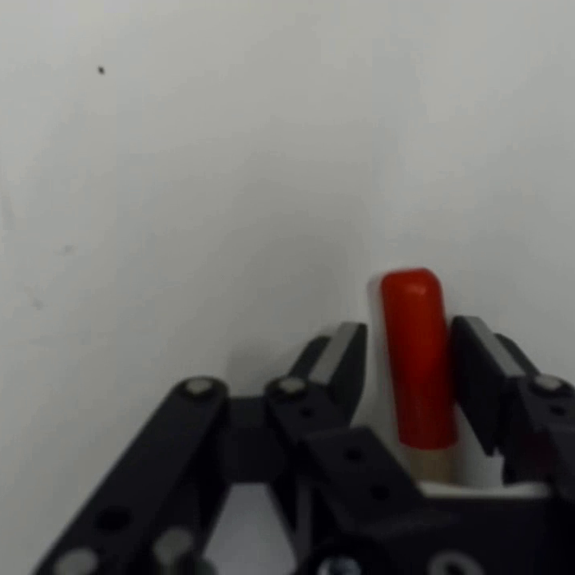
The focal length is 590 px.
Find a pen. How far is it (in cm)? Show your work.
Location: (422, 371)
Opposite edges: (389, 381), (451, 373)
Apparent size = sqrt((451 - 389)^2 + (381 - 373)^2) = 63 px
Real size: about 1.7 cm
Distance = focal length * real size / apparent size = 590 * 1.7 / 63 = 15.9 cm
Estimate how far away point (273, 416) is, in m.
0.117
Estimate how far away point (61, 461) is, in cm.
15.6
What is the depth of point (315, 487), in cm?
9.6
